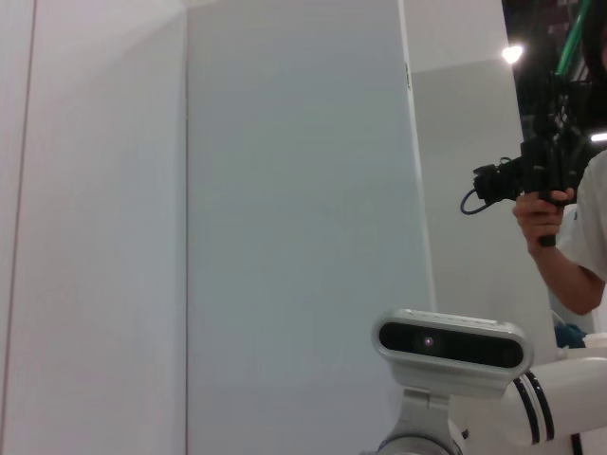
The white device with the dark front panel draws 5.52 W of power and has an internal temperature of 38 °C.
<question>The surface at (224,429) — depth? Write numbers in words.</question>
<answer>eighty-four centimetres</answer>
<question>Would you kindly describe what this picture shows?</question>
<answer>A white device with a dark glossy front panel stands before pale wall panels, while a person on the right holds up black camera equipment.</answer>
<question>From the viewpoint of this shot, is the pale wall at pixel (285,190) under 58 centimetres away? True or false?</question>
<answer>false</answer>
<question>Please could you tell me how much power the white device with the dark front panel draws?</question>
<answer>It draws 5.52 W.</answer>
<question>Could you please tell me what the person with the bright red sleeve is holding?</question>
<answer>The person's sleeve is white, not red, and they are holding black camera equipment.</answer>
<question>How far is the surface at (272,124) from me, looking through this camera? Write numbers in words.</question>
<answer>ninety-three centimetres</answer>
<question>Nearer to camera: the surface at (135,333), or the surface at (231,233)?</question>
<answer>the surface at (135,333)</answer>
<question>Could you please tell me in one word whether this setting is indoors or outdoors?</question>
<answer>Indoors</answer>
